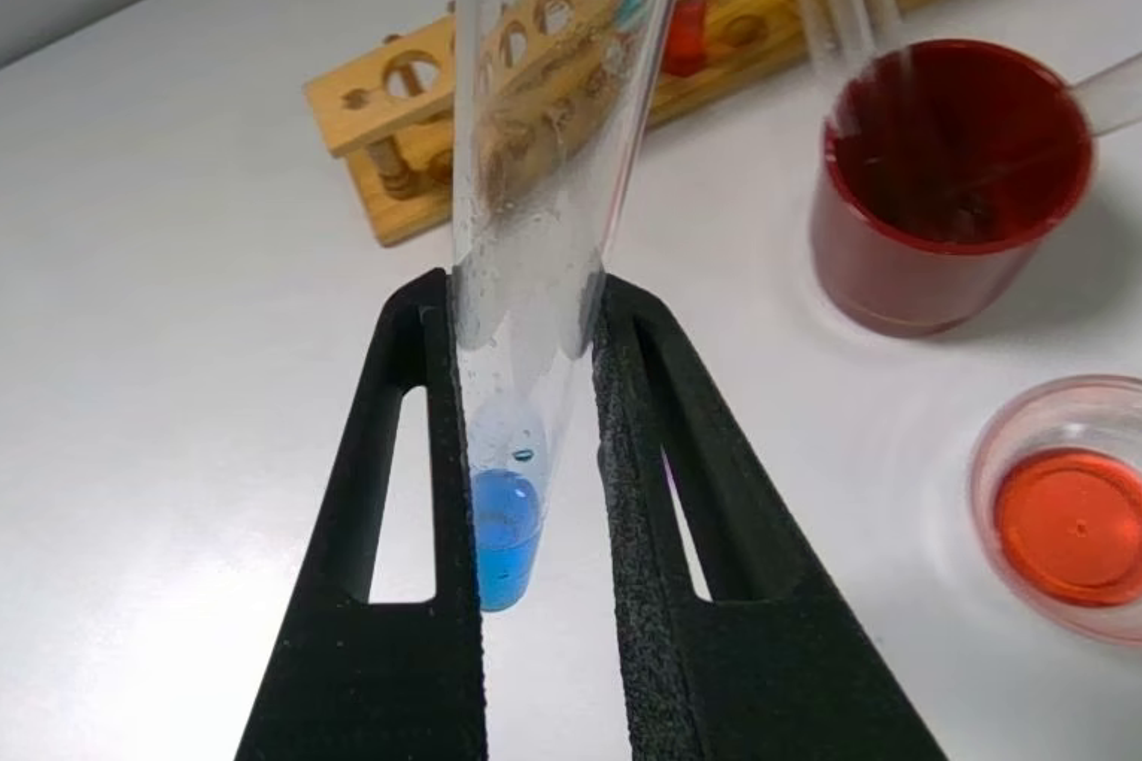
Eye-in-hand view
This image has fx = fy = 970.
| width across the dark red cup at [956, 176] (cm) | 10.5 |
